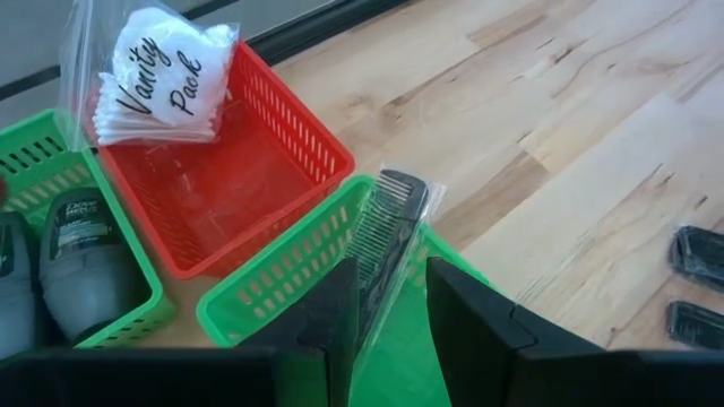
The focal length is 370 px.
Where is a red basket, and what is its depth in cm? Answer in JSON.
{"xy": [217, 196], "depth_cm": 26.2}
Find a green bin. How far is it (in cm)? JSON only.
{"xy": [398, 377], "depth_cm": 21.2}
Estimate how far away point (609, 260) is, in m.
0.248
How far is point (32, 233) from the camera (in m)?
0.227
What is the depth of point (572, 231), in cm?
25.8
